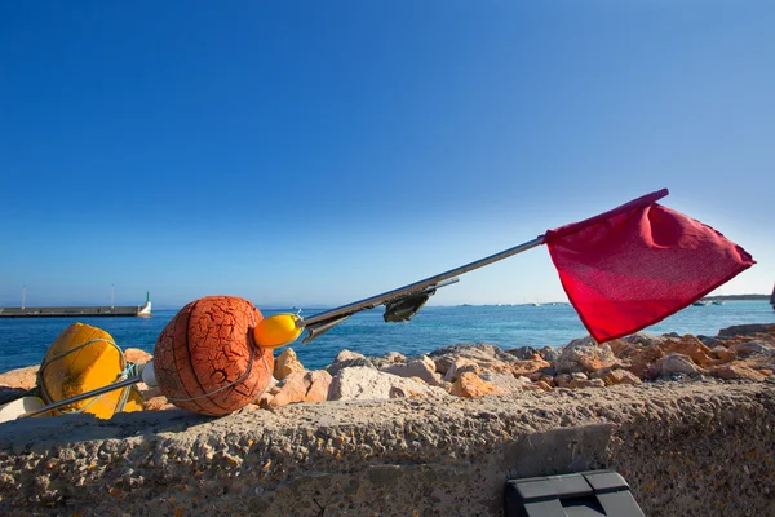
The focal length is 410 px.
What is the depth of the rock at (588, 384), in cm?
409.4
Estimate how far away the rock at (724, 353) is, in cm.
647.3
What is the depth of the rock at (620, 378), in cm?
415.4
